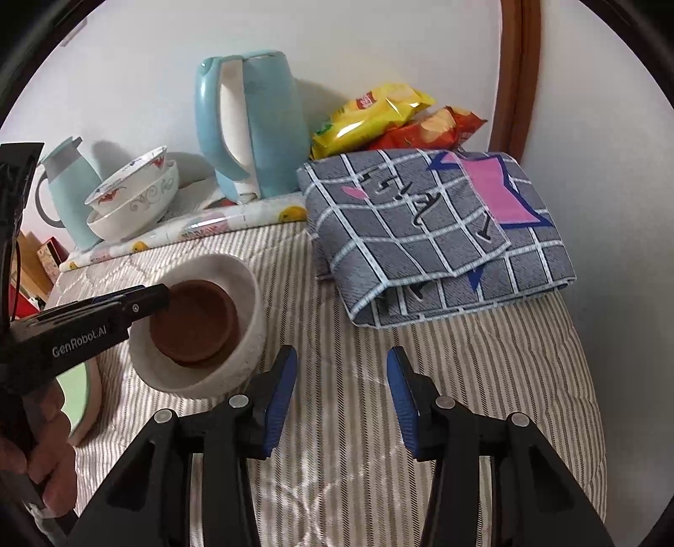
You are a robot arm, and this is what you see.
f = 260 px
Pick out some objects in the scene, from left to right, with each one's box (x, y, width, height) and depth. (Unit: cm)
- white bowl: [87, 160, 92, 81]; 27.9 cm
- white bowl: [129, 254, 137, 144]; 15.2 cm
- brown round lid: [150, 280, 89, 86]; 18.7 cm
- light blue kettle: [195, 51, 115, 152]; 24.4 cm
- folded gray plaid cloth: [298, 149, 277, 178]; 21.7 cm
- yellow snack bag: [311, 83, 124, 76]; 29.1 cm
- red snack bag: [366, 106, 120, 44]; 23.1 cm

